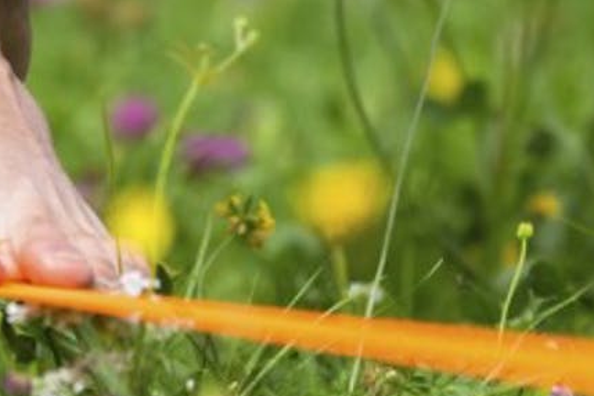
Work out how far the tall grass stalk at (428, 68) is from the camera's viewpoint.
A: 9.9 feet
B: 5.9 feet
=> B
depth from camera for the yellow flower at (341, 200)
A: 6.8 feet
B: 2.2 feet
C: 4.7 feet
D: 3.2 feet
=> A
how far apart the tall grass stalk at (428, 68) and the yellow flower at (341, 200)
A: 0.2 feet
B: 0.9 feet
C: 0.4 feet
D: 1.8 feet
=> B
